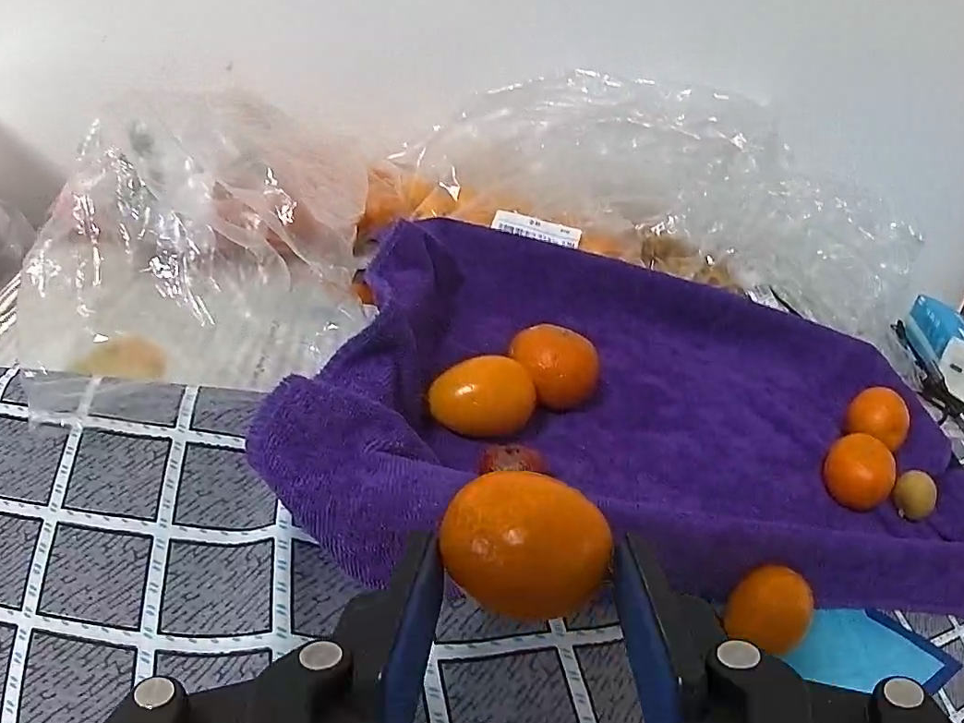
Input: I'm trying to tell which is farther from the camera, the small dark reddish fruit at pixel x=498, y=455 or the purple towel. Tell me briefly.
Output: The purple towel is more distant.
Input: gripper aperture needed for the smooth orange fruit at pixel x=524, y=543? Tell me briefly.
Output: I'd put it at 34 millimetres.
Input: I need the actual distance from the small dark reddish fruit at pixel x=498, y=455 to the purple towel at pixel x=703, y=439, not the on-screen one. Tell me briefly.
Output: Best guess: 120 millimetres.
